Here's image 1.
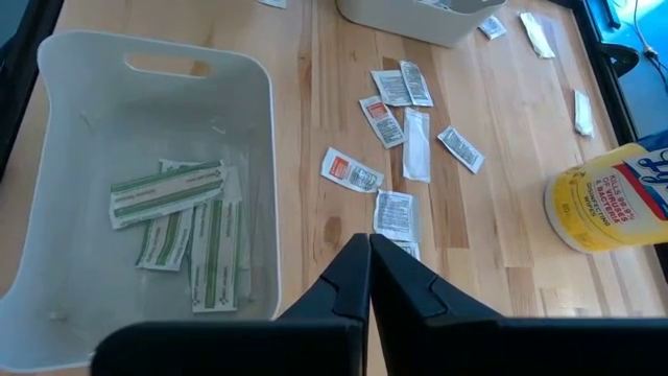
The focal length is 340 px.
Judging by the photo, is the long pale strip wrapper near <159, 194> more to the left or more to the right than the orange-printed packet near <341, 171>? Left.
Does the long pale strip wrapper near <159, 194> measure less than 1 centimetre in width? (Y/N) N.
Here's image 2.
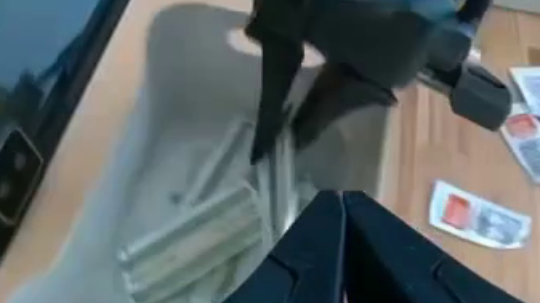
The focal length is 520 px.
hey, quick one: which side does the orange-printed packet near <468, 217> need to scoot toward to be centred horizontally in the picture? Left.
